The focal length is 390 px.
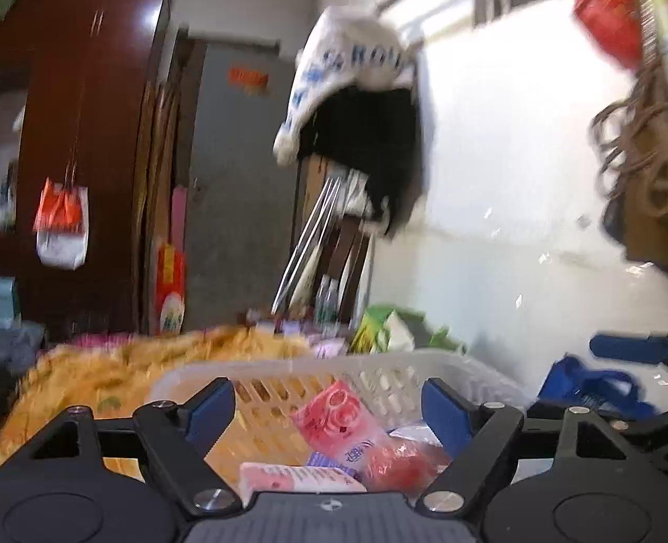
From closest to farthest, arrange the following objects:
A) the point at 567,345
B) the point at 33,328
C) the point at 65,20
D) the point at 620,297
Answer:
1. the point at 620,297
2. the point at 567,345
3. the point at 33,328
4. the point at 65,20

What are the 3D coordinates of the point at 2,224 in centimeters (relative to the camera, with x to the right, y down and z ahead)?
(-199.7, -32.9, 170.6)

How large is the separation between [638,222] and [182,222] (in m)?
2.50

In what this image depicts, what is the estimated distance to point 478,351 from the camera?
1.03m

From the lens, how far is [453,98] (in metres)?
1.15

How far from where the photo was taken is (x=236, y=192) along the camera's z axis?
2.56m

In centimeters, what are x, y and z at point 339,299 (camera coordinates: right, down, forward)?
(2.4, 11.7, 165.1)

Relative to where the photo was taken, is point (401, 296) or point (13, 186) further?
point (13, 186)

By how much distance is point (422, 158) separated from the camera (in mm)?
1320

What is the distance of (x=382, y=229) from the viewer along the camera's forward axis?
1.46m

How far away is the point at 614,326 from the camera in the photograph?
24.90 inches

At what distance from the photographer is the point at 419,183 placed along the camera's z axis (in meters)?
1.34

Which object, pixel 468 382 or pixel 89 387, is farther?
pixel 89 387

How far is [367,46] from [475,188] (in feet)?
2.18

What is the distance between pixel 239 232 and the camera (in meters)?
2.61

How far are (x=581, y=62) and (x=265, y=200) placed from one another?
223.5 centimetres

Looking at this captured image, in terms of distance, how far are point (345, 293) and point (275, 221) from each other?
122.2 centimetres
